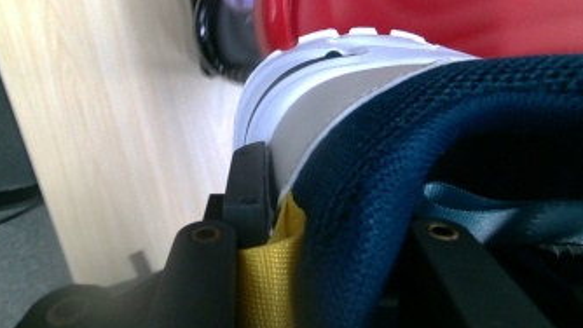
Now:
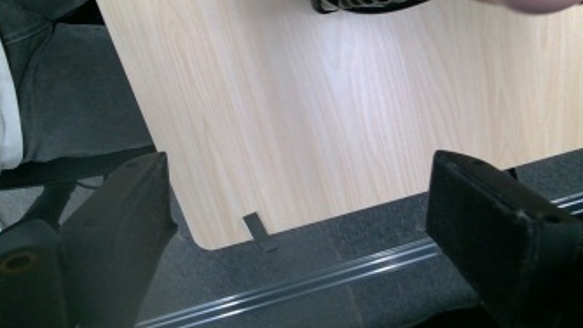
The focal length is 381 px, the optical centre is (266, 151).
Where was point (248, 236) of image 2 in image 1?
[133, 273]
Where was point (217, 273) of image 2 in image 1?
hidden
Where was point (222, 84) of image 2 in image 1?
[115, 131]
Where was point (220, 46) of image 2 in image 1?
[116, 96]
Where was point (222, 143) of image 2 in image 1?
[112, 185]
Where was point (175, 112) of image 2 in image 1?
[65, 154]
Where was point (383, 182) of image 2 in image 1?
hidden
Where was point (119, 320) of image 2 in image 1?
on the gripper
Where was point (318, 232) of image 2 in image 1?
hidden
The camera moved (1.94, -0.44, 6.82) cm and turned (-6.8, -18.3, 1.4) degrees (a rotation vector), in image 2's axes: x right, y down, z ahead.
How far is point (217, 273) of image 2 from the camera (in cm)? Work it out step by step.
In image 1: hidden, so can't triangulate
Depth by eye ≈ 128.2 cm
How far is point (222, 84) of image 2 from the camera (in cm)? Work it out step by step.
In image 1: (115, 131)
Lens distortion: small
Corrected for the turn = (115, 131) rotated by (6.8, 18.3, -1.4) degrees = (242, 90)
Disparity in x = 242 − 222 = 20 px
Pixels from centre = 242 − 266 = -24 px
Depth = (focal length × move right − pixels from centre × move ahead) ÷ disparity = (381 × 1.94 − (-24) × 6.82) ÷ 20 = (739.14 − (-163.68)) ÷ 20 = 902.82 ÷ 20 = 45.1 cm
